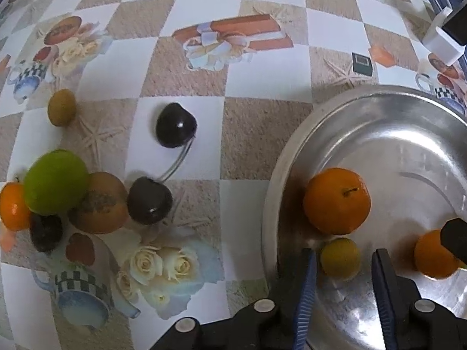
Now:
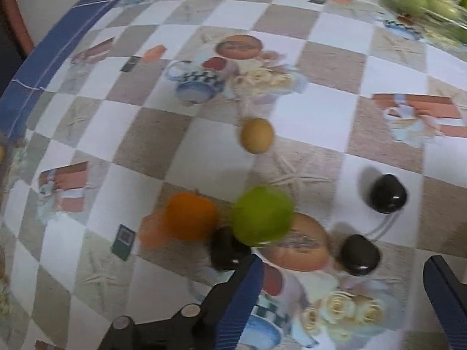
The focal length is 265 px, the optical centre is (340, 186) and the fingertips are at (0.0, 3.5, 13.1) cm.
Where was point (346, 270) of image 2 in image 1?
[137, 220]
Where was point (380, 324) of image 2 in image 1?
[196, 278]
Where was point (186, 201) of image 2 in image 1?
[7, 190]
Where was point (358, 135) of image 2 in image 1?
[154, 75]
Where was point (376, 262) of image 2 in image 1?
[167, 203]
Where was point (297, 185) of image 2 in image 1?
[96, 144]
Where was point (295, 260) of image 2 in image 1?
[99, 222]
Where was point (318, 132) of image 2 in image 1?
[115, 85]
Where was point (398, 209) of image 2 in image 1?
[189, 138]
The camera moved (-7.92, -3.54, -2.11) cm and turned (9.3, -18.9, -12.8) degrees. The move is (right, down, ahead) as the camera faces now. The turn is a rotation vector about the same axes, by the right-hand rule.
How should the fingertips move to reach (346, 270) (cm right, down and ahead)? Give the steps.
Same point in image 1: (137, 220)
Lens distortion: too large to triangulate
Depth ≈ 17.6 cm
Right of the camera ≈ 0.4 cm
Down from the camera ≈ 5.8 cm
From the fingertips = (right, down, depth) − fingertips = (0.4, 5.8, 17.6) − (0.0, 3.5, 13.1) = (0.4, 2.3, 4.5) cm
If I closed now, would that point be between the fingertips? no
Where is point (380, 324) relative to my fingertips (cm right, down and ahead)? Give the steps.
Same point in image 1: (196, 278)
Lens distortion: too large to triangulate
Depth ≈ 16.6 cm
Right of the camera ≈ 2.8 cm
Down from the camera ≈ 9.7 cm
From the fingertips = (right, down, depth) − fingertips = (2.8, 9.7, 16.6) − (0.0, 3.5, 13.1) = (2.8, 6.2, 3.5) cm
If I closed now, would that point be between the fingertips? no
